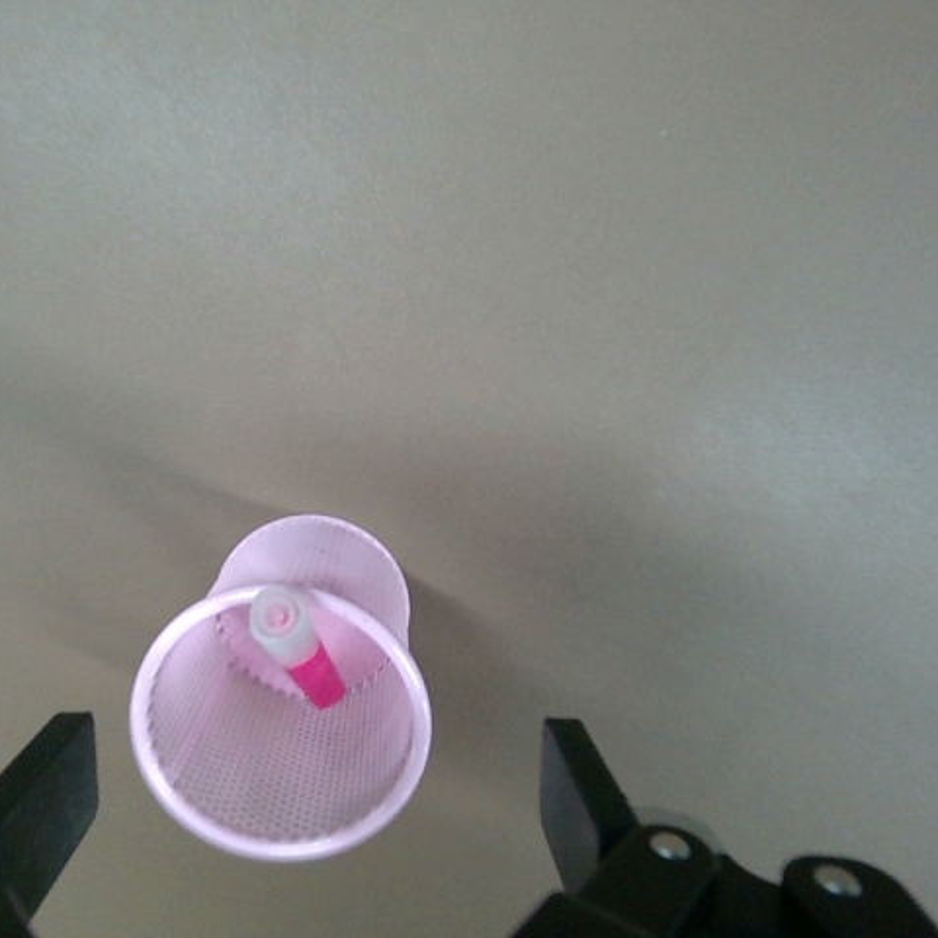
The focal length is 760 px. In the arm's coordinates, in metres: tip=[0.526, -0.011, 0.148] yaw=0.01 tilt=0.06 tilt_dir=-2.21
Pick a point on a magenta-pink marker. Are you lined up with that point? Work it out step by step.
Magenta-pink marker: pixel (296, 651)
Going straight down, the gripper lands at: (355, 576)
Error right in the image ≈ -0.012 m
Error up in the image ≈ 0.006 m (measured parallel to the ground, though from here the point appears below the landing spot)
Image right, in the arm's axes = (cos(yaw), sin(yaw)) = (cos(0.01), sin(0.01)) = (1.000, 0.010)
Image up, in the arm's axes = (-sin(yaw), cos(yaw)) = (-0.010, 1.000)
Move = error right × image right + error up × image up = -0.012 × (1.000, 0.010) + 0.006 × (-0.010, 1.000) = (-0.012, 0.006) m
New position = tip + move = (0.526, -0.011) + (-0.012, 0.006) = (0.514, -0.005) m
Length of the move = √((-0.012)² + 0.006²) = 0.013 m
Lined up (within 0.02 m)? 0.013 < 0.02, so yes
